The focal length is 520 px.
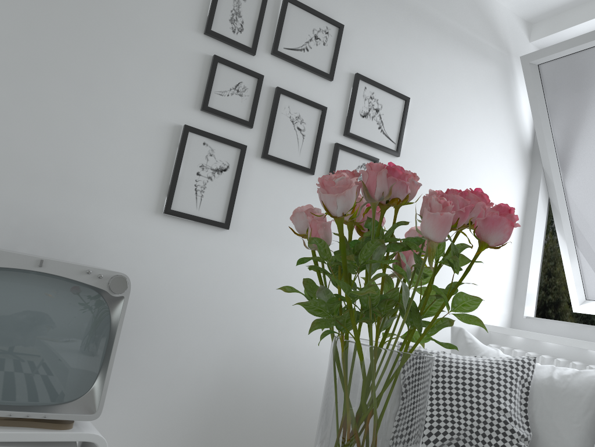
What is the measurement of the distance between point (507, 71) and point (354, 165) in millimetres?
1097

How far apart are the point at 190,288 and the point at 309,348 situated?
528 millimetres

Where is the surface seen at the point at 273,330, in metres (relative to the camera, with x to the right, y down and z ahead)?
(-0.09, 0.39, 1.88)

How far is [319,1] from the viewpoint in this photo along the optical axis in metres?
2.02

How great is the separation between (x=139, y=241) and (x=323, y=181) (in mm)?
1129

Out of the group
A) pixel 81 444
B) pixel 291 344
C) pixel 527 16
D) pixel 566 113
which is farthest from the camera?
pixel 527 16

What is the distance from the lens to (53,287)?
118cm

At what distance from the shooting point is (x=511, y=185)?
8.42ft

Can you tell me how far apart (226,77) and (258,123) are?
19cm

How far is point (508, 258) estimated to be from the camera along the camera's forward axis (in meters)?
2.54

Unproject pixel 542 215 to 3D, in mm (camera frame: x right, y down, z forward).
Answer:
(1227, -39, 2582)

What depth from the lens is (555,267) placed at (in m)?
6.99

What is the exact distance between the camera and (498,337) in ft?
7.93

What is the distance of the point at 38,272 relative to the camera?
3.83ft

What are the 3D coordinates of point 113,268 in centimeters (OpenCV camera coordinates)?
(-57, 14, 161)

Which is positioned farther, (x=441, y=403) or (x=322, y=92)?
(x=322, y=92)

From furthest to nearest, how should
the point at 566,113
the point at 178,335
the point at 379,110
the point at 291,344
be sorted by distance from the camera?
the point at 566,113, the point at 379,110, the point at 291,344, the point at 178,335

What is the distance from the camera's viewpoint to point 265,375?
1859 mm

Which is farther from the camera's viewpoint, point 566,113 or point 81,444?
point 566,113

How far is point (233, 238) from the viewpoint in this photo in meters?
1.81

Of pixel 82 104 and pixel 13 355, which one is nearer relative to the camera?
pixel 13 355

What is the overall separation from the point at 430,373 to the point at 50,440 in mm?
871

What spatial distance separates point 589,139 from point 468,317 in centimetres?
204
